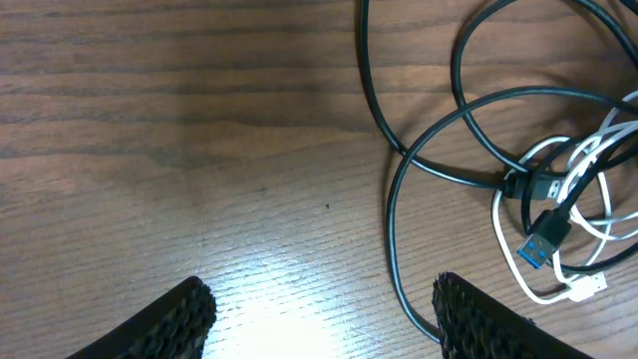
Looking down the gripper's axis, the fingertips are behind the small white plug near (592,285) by 89 millimetres.
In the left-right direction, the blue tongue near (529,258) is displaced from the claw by 115 millimetres to the right.
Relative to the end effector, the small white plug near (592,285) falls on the right.
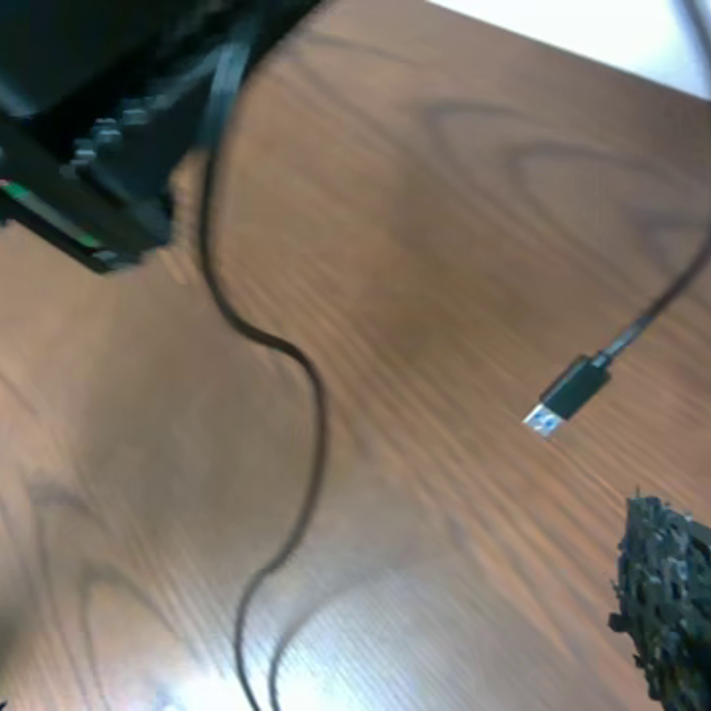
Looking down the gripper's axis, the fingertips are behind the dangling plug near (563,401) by 280 millimetres.
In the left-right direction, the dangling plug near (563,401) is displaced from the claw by 177 millimetres to the right.
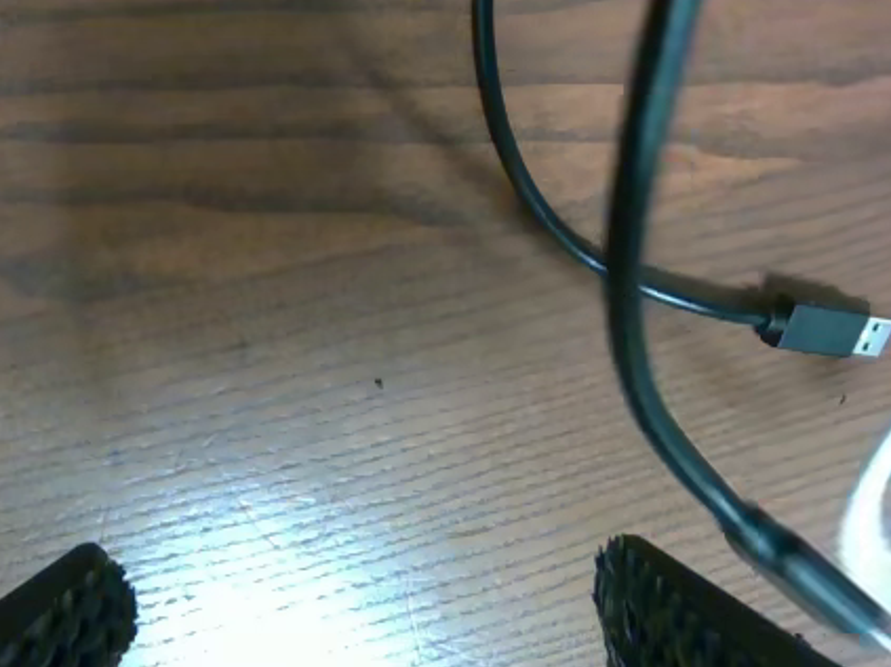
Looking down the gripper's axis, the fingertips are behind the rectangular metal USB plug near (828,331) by 101 millimetres.
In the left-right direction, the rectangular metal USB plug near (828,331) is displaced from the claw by 132 millimetres to the right.
